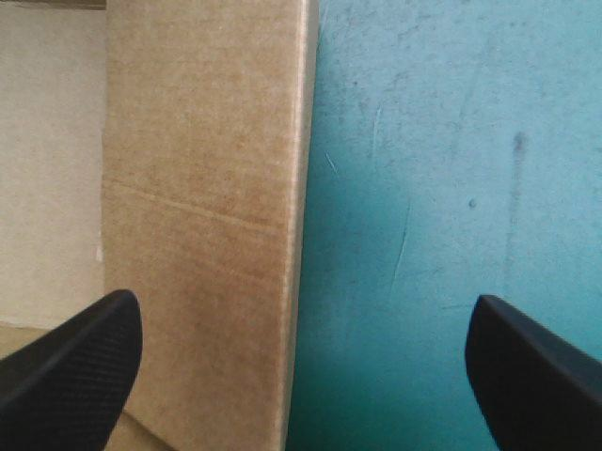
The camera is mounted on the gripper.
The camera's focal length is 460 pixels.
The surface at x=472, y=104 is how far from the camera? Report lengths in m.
Approximately 0.236 m.
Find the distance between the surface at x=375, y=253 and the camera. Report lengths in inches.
Approximately 9.7 in.
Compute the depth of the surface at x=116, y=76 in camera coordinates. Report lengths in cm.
Approximately 17.6 cm.
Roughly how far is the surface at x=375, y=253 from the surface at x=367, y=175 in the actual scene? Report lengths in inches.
Approximately 1.6 in.
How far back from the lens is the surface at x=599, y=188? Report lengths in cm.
Approximately 23.3 cm.
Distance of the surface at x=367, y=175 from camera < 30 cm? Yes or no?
Yes.
